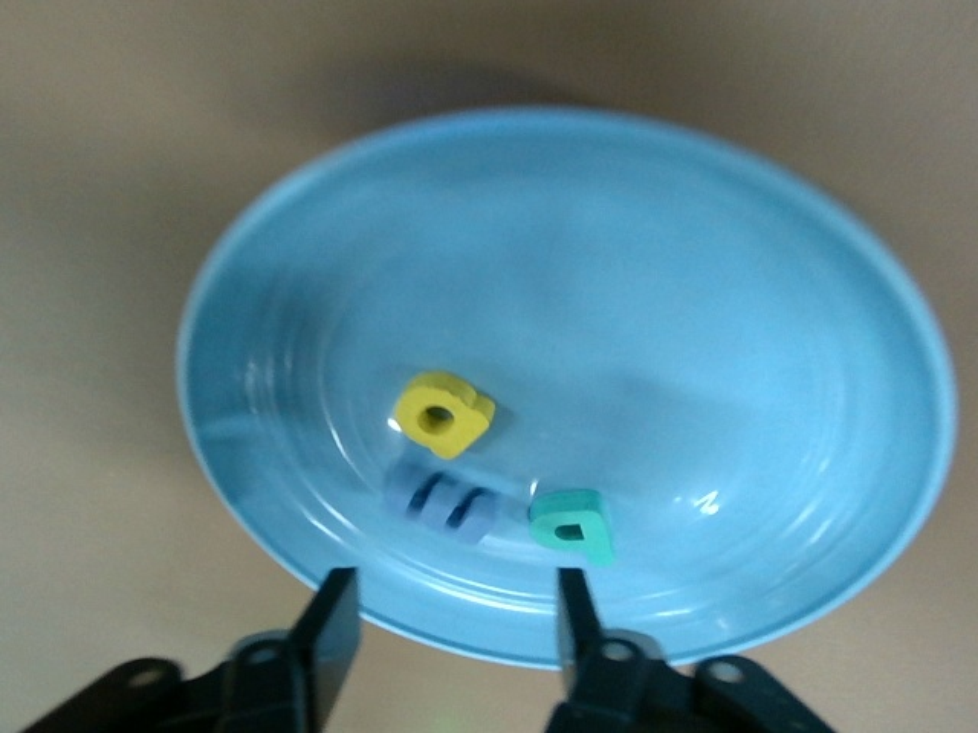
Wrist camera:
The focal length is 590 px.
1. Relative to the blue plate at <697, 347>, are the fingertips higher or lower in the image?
In the image, the fingertips appear lower than the blue plate at <697, 347>.
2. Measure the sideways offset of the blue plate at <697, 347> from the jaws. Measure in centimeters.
Close to 6.3 cm to the right.
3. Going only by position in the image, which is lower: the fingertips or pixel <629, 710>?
Pixel <629, 710> is lower in the image.
